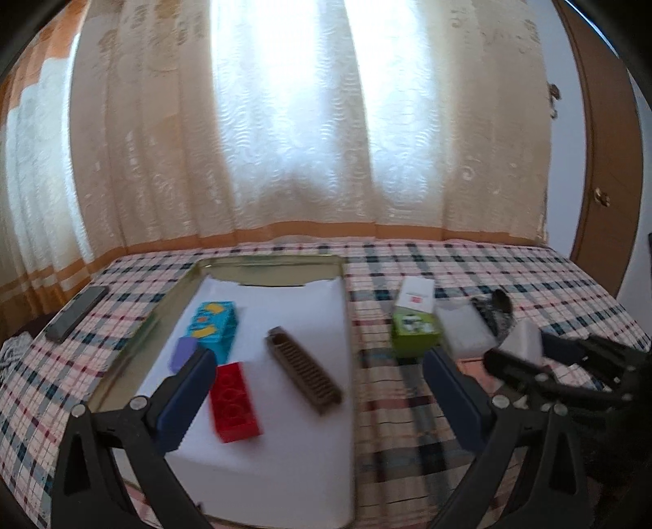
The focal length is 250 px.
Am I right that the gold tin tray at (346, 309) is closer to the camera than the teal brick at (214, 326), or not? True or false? False
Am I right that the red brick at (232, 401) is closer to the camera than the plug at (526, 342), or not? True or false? False
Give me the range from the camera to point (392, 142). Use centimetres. About 38.4 cm
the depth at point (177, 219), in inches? About 18.3 in
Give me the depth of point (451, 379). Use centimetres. About 7.8 cm
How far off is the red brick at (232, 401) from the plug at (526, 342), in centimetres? About 20.8 cm
